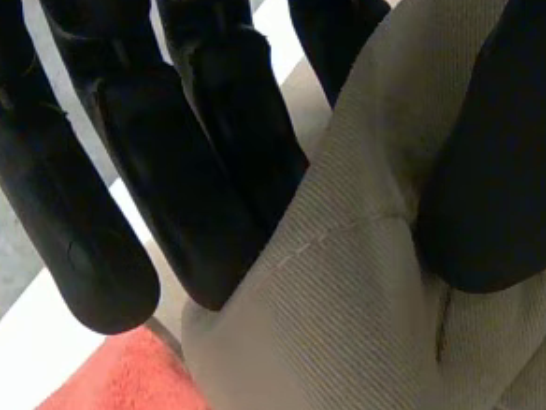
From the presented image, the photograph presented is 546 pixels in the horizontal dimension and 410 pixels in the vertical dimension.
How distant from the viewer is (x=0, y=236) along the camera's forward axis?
1.873 ft

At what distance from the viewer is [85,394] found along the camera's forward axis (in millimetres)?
256

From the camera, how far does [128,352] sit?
0.833ft

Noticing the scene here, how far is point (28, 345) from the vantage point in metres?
0.458
